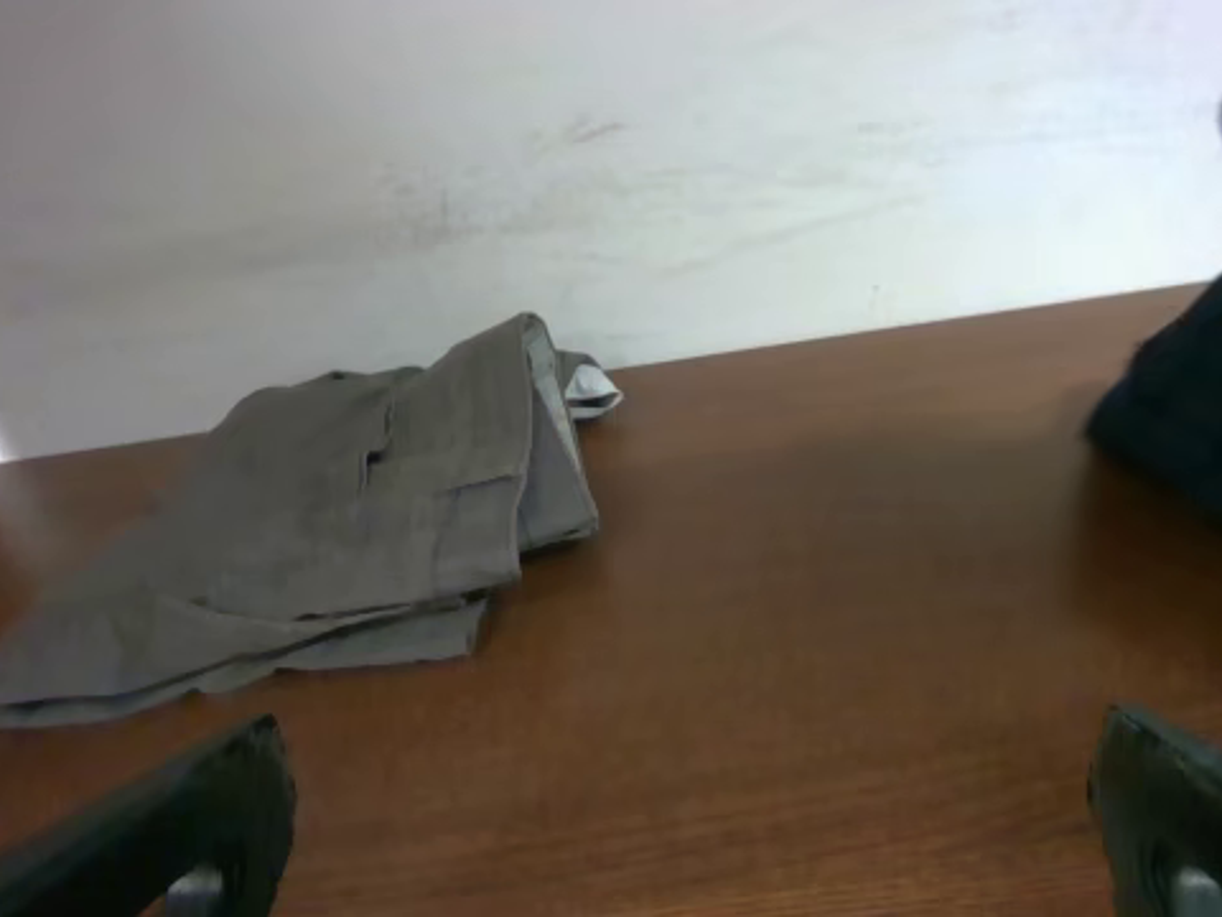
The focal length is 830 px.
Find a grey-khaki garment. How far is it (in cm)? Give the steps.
Pixel: (365, 500)
Endpoints: (15, 623), (578, 460)
Span in pixels = sqrt((578 - 15)^2 + (623 - 460)^2) = 586 px
Real span: about 28.9 cm
Distance = focal length * real span / span in pixels = 830 * 28.9 / 586 = 40.9 cm
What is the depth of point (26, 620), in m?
0.405
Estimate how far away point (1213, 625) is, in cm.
32.5
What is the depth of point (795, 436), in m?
0.500
